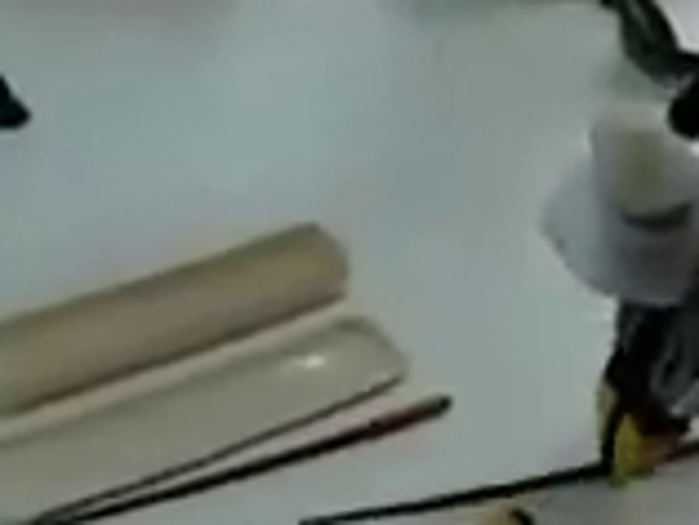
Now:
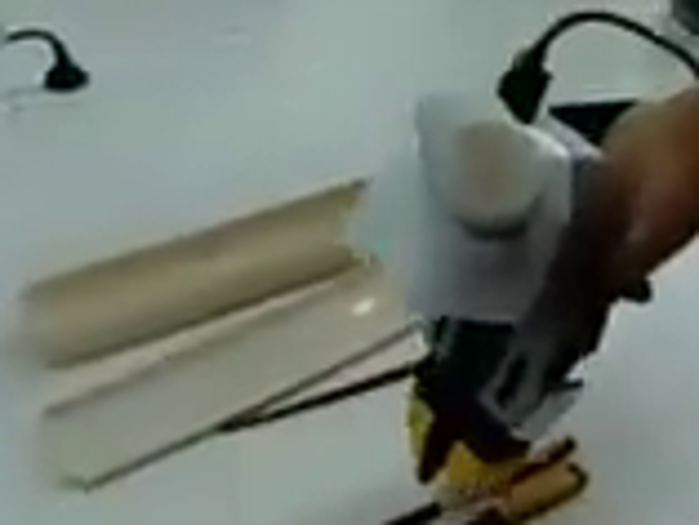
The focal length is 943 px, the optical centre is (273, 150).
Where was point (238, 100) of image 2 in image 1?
[182, 137]
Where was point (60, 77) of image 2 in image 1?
[1, 114]
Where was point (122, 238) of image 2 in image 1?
[64, 279]
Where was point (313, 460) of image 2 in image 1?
[260, 510]
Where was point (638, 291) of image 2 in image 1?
moved
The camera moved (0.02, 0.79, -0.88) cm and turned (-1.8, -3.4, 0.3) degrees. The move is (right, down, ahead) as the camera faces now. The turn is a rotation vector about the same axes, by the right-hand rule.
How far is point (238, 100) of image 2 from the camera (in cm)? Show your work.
Match in image 1: (182, 137)
Lens distortion: small
With the camera's turn undone = (182, 137) rotated by (1.8, 3.4, -0.3) degrees = (238, 108)
Shift in y = 108 - 100 = 8 px, too small to triangulate
Depth ~ 76.2 cm
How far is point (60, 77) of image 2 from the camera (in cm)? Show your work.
Match in image 1: (1, 114)
Lens distortion: too large to triangulate
Depth ~ 78.8 cm
